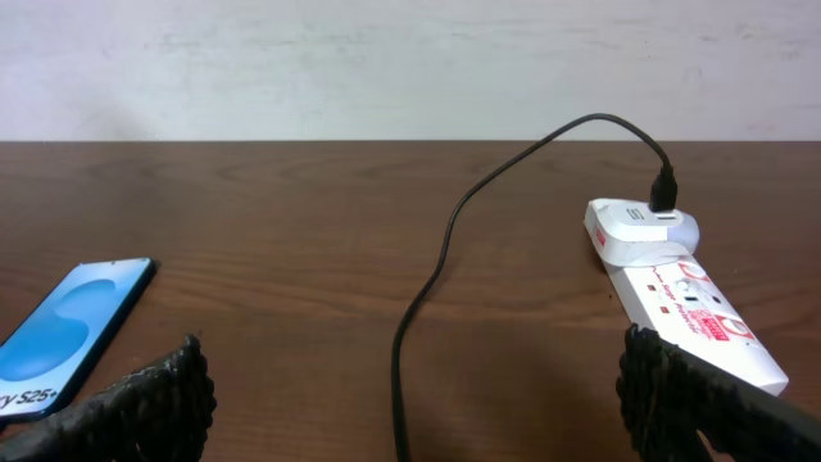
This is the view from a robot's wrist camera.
Prompt: I'm aiming for the phone at (53, 350): left or right from here?
Response: To reach the phone at (53, 350), the hand has to go left.

Prompt: how far in front of the tool tip is the phone at (53, 350), along the approach
[mm]
Response: Measured along the approach axis, the fingertips are short of the phone at (53, 350) by 160 millimeters.

